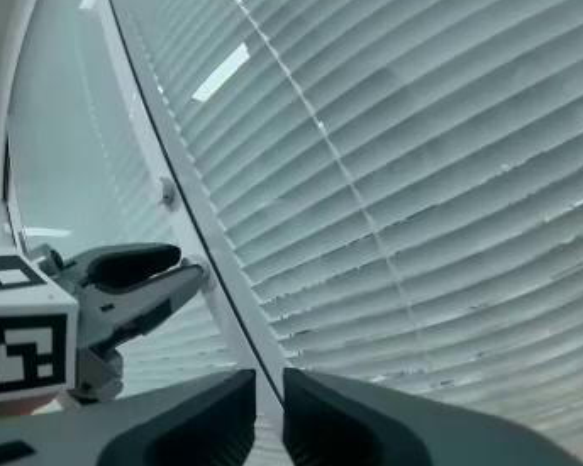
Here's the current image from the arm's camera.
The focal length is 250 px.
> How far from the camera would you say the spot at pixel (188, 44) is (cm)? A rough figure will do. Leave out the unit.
27
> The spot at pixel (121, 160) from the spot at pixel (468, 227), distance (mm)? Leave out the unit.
465
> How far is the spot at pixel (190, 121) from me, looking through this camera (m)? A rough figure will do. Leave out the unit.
0.28
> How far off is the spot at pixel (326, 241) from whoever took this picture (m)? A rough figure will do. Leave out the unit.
0.23
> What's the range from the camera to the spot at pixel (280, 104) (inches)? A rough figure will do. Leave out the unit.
9
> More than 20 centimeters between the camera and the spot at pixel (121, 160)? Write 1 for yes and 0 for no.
1
